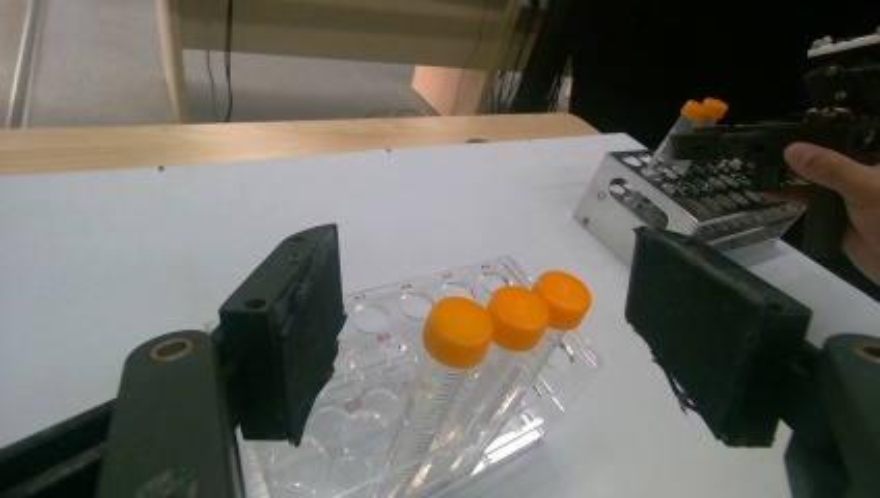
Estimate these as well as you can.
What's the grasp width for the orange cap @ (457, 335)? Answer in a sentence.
The physical width of the orange cap @ (457, 335) comes out to 20 mm.
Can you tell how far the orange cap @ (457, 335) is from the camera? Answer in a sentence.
The z-distance from the camera to the orange cap @ (457, 335) is 134 mm.
